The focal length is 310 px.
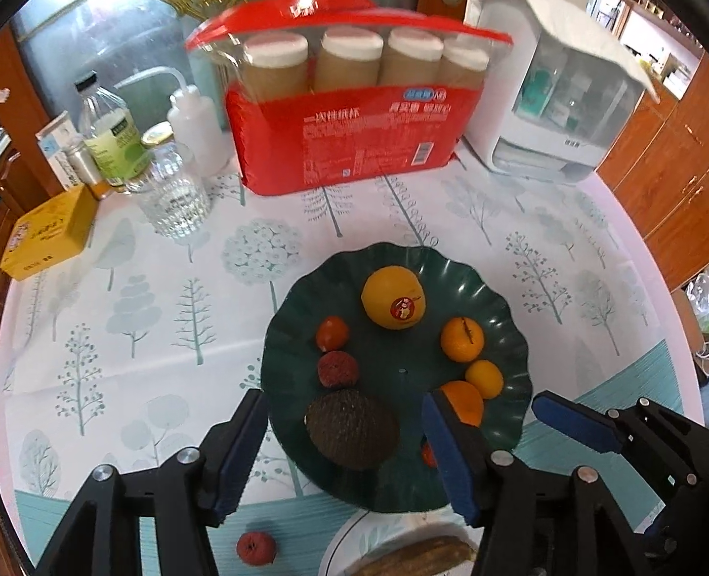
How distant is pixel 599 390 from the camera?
0.276 metres

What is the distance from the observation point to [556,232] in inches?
15.12

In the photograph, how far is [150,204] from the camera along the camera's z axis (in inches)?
10.99

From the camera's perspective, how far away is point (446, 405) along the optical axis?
0.334 feet

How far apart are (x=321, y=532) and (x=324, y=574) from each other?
44 mm

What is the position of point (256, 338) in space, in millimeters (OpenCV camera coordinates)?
(-91, 47, 277)

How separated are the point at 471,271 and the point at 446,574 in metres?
0.299

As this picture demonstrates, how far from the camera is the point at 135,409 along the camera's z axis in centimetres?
22.9

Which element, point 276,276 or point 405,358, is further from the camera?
point 276,276

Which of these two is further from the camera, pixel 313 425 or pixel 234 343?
pixel 234 343

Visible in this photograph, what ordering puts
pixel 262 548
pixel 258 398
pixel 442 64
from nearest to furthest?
pixel 258 398 → pixel 262 548 → pixel 442 64

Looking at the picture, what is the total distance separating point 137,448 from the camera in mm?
211

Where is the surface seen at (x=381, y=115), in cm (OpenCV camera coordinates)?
(2.9, -18.1, 28.8)

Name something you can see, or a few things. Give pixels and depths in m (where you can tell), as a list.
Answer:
- white appliance (560, 85)
- dark avocado (352, 430): 0.191 m
- dark green scalloped plate (505, 323): 0.281 m
- glass (171, 196)
- yellow box (49, 233)
- lychee (338, 370): 0.240 m

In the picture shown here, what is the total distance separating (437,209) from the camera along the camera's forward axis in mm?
375

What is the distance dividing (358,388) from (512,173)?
0.408 meters

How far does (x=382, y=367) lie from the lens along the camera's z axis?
26.7 centimetres

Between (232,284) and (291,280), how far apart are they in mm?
62
